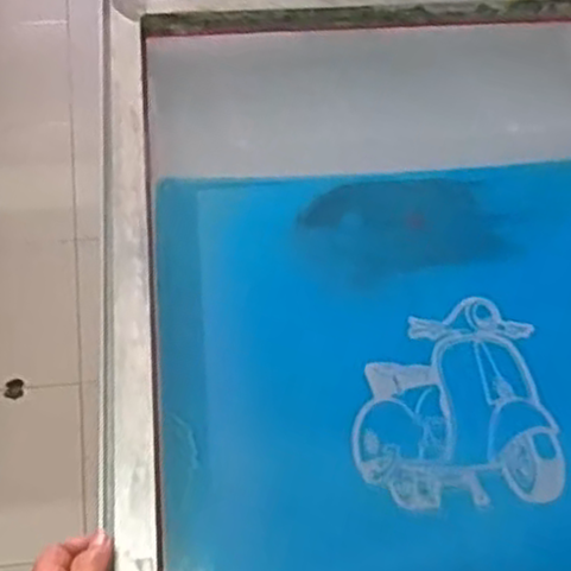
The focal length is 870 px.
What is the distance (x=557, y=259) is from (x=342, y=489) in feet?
0.82

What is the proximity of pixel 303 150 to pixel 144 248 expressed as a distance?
9.36 inches

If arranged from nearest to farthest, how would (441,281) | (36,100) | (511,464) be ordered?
(511,464) → (441,281) → (36,100)

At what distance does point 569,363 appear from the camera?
24.68 inches

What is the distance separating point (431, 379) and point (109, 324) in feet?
0.74

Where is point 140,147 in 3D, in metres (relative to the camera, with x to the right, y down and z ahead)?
(-0.113, -0.107, 0.660)

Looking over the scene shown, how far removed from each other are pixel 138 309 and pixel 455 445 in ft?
0.75

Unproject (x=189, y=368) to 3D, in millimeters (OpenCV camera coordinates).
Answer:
(-68, 58, 603)

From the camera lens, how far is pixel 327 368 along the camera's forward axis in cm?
61.0

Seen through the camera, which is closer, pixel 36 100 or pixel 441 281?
pixel 441 281

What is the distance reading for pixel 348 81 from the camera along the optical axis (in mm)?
808

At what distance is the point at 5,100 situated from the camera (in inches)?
74.13

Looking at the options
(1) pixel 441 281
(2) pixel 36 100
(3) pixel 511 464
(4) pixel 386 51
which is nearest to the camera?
(3) pixel 511 464

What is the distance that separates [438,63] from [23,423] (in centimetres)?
105.8

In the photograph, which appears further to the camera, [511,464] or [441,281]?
[441,281]

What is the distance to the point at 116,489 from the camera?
52.1cm

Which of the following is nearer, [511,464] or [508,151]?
[511,464]

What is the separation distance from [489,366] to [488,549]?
12.8cm

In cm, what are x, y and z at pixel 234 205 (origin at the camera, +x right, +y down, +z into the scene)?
(-4.1, -6.3, 67.5)

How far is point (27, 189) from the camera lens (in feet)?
5.89

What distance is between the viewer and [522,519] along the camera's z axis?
0.56 meters

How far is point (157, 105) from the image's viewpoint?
789mm

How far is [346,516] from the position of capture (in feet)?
1.88
